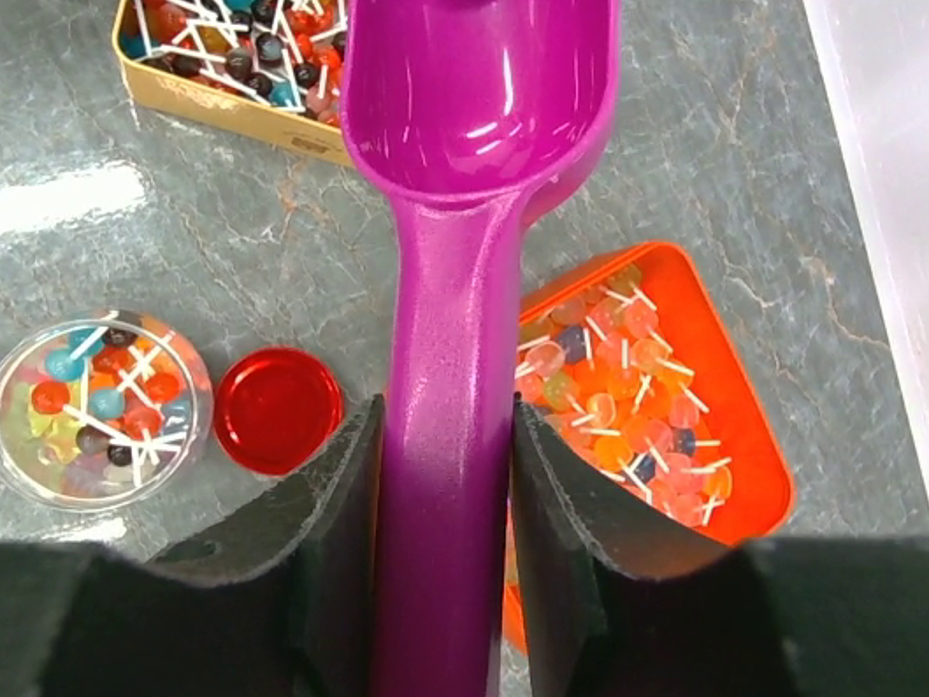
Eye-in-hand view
So is the purple plastic scoop near column 482, row 85 closer to the fingertips, or the round red lid near column 278, row 404? Reply in plain English.
Answer:
The purple plastic scoop.
